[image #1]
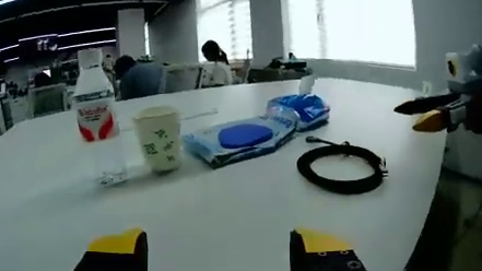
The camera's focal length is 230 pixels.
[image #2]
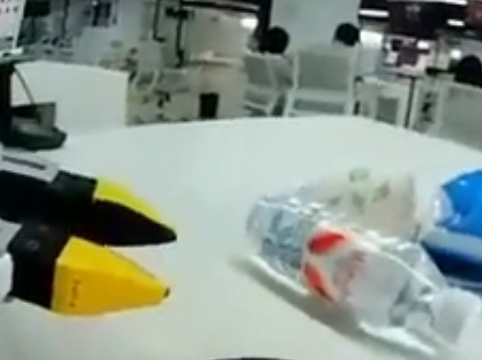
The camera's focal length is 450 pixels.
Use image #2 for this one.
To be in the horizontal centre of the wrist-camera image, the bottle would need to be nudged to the left.
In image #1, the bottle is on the left.
